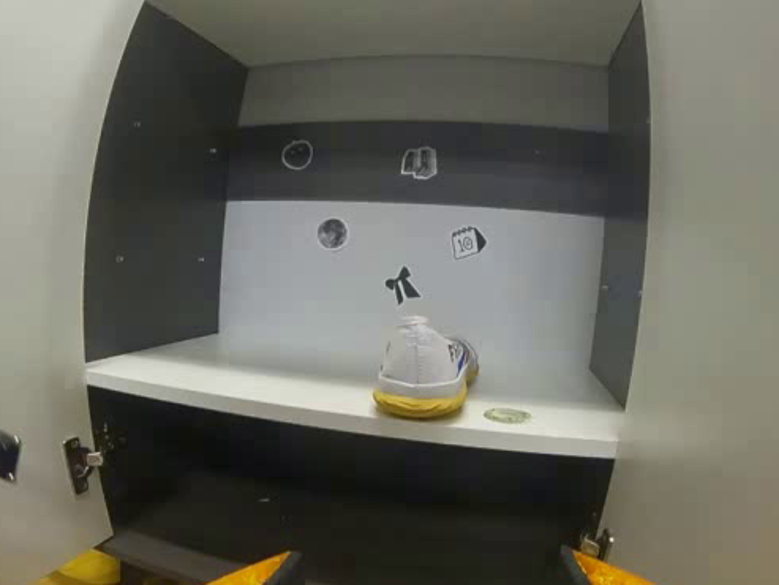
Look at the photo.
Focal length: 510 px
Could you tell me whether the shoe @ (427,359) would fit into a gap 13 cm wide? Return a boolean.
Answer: True
